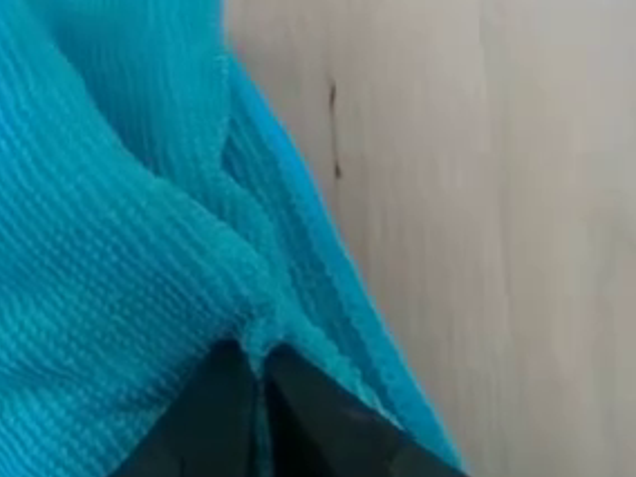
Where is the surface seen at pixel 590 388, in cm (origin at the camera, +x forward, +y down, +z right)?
(9.3, 1.8, 3.2)

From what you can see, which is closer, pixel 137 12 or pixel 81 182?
pixel 81 182

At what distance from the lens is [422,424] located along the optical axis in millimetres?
97

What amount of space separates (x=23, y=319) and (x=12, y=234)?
0.040 ft

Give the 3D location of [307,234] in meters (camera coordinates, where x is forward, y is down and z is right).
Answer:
(0.110, -0.001, -0.002)

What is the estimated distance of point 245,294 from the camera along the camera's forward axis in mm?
98

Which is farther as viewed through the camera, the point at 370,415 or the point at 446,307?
the point at 446,307

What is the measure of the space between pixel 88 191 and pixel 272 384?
36 millimetres

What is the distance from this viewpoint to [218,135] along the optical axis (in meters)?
0.11

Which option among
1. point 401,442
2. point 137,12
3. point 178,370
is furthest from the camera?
point 137,12

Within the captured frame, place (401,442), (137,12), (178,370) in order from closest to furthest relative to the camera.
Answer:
(401,442) < (178,370) < (137,12)

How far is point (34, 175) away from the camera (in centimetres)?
9.8

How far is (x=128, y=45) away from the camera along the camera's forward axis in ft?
0.39

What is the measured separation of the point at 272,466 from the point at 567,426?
0.04 meters

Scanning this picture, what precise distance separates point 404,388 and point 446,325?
1.1cm

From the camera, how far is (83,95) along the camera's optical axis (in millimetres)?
106

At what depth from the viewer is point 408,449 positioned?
0.07 metres

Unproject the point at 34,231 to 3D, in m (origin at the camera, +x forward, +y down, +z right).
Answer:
(0.097, -0.001, -0.039)

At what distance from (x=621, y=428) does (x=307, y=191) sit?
0.174 feet

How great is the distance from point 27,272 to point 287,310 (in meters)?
0.04

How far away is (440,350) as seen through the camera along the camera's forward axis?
10.4 cm

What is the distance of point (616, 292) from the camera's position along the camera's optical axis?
0.333 feet

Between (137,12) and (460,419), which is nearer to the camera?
(460,419)
